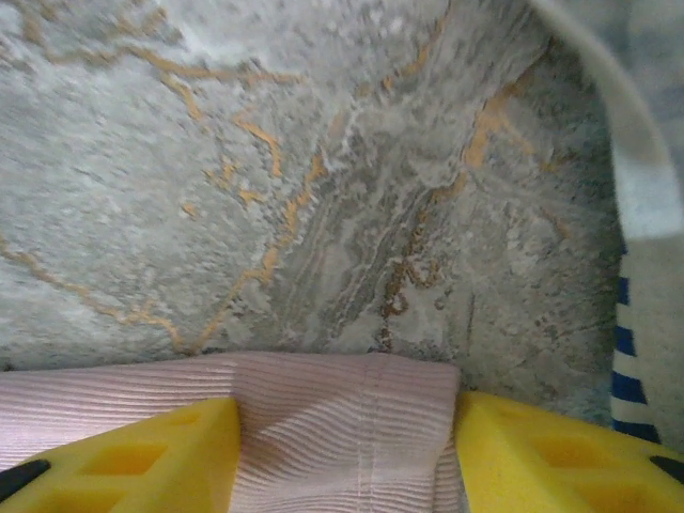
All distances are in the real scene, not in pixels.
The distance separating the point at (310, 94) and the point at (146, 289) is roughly 5.7 cm.
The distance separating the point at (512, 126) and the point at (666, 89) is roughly 2.5 cm.
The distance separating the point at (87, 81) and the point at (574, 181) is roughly 10.3 cm.
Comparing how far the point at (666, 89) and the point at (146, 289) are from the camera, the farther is the point at (146, 289).
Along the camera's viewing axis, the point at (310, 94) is 8.5 cm out.
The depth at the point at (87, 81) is 8.8 cm.
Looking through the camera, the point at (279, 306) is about 9.3 cm away.
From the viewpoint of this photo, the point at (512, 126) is 8.3 cm away.
